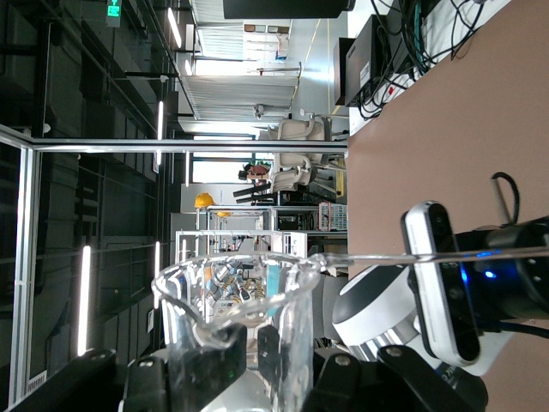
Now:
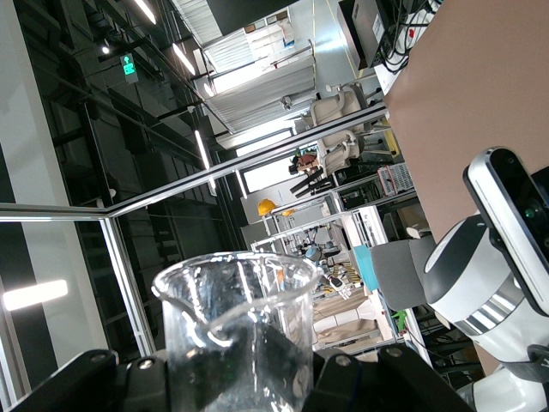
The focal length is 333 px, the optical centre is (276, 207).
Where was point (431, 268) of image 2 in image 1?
[346, 292]
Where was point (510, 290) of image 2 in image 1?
[404, 329]
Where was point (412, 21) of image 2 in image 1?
[394, 80]
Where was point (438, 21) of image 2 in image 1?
[415, 90]
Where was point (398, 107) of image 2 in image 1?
[357, 151]
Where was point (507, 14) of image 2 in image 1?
[469, 105]
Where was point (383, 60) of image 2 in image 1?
[359, 104]
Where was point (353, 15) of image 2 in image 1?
[348, 54]
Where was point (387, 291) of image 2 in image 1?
hidden
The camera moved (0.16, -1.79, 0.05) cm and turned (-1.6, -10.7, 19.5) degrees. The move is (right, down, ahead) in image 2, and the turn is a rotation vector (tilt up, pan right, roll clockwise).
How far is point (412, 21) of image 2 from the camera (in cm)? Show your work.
In image 1: (394, 80)
Lens distortion: small
Without the rotation = (394, 80) rotated by (1.6, 10.7, -19.5) degrees = (413, 13)
Shift in y = 13 - 21 = -8 px, too small to triangulate
Depth ≈ 77.7 cm
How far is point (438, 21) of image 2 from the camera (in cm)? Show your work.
In image 1: (415, 90)
Lens distortion: small
Without the rotation = (415, 90) rotated by (1.6, 10.7, -19.5) degrees = (440, 13)
Shift in y = 13 - 21 = -8 px, too small to triangulate
Depth ≈ 69.5 cm
